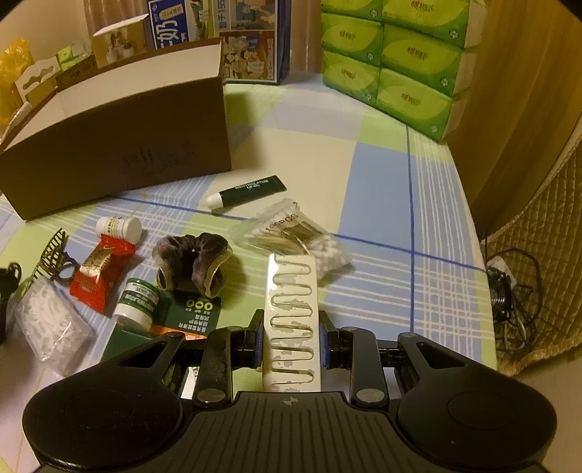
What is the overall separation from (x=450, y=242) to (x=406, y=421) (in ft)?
0.822

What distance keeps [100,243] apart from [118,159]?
0.315 ft

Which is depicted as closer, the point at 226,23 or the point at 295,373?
the point at 295,373

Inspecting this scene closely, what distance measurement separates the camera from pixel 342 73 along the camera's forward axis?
16.17 inches

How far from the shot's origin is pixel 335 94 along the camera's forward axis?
0.441 meters

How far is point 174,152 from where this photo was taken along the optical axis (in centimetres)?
25.8

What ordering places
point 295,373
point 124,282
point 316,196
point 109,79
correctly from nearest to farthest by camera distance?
point 295,373 → point 124,282 → point 316,196 → point 109,79

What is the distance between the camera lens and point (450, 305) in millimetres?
209

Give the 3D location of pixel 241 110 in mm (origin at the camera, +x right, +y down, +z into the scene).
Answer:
(-81, -228, 392)

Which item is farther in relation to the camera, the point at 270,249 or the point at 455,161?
the point at 455,161

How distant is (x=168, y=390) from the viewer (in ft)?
0.181

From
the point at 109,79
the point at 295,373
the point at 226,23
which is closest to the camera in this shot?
the point at 295,373

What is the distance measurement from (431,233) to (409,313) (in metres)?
0.097

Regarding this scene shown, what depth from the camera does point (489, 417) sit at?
0.039 metres

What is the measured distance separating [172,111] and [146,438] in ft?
0.863

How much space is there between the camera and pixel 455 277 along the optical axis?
225mm

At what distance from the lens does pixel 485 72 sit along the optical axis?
1.313ft

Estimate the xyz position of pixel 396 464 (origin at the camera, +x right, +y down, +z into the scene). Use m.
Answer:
(0.019, 0.038, 0.035)

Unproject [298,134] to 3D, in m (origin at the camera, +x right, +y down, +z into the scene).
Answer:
(0.009, -0.160, 0.348)

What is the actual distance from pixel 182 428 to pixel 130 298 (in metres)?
0.158

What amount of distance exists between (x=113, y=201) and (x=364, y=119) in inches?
15.02

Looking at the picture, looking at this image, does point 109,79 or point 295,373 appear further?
point 109,79

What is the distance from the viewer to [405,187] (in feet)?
0.959
